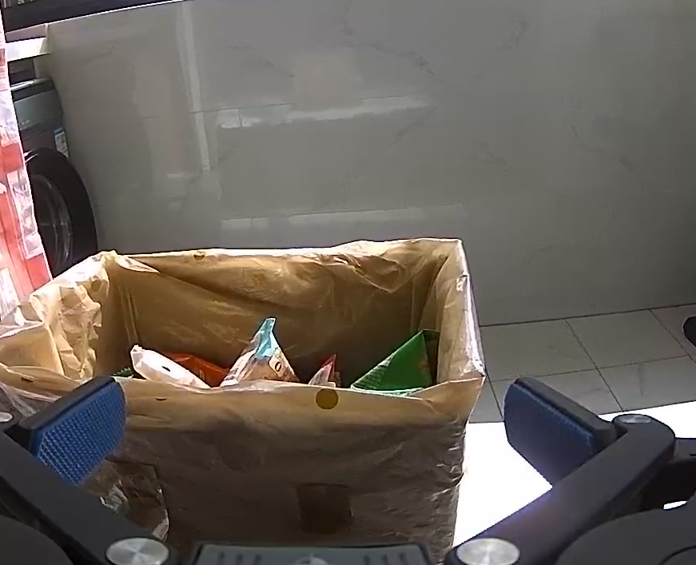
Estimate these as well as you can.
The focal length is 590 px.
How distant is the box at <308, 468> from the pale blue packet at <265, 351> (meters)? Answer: Around 0.14m.
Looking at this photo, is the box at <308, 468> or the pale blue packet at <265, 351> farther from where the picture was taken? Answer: The pale blue packet.
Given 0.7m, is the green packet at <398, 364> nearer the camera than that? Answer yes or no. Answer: Yes.
